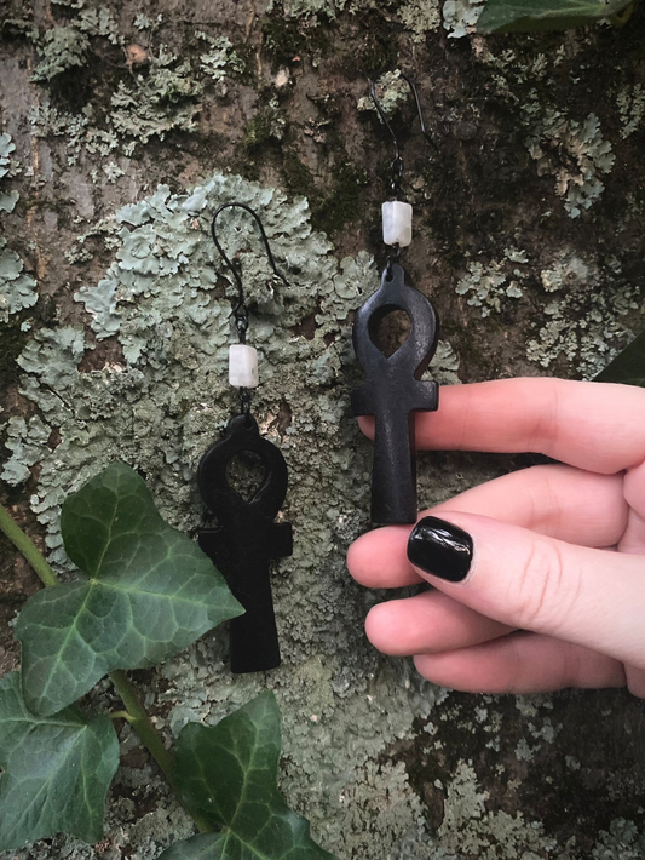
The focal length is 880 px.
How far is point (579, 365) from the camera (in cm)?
21.7
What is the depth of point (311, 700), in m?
0.21
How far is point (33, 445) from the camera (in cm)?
19.2
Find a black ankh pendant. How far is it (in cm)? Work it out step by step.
Location: (246, 540)
Endpoints: (239, 417), (255, 671)
Size in the image = √((255 − 239)² + (671 − 417)²) = 255 px
Real size ≈ 5.7 cm
Distance = focal length × real size / size in the image = 880 × 5.7 / 255 = 19.7 cm
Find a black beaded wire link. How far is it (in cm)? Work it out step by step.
Location: (240, 304)
Endpoints: (237, 202), (247, 413)
Size in the image = √((247 − 237)² + (413 − 202)²) = 211 px
Real size ≈ 4.8 cm
Distance = focal length × real size / size in the image = 880 × 4.8 / 211 = 20.0 cm
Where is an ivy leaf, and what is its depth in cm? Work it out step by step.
Location: (115, 594)
Endpoints: (35, 712), (166, 523)
Size in the image = √((166 − 35)² + (712 − 523)²) = 230 px
Real size ≈ 4.6 cm
Distance = focal length × real size / size in the image = 880 × 4.6 / 230 = 17.6 cm
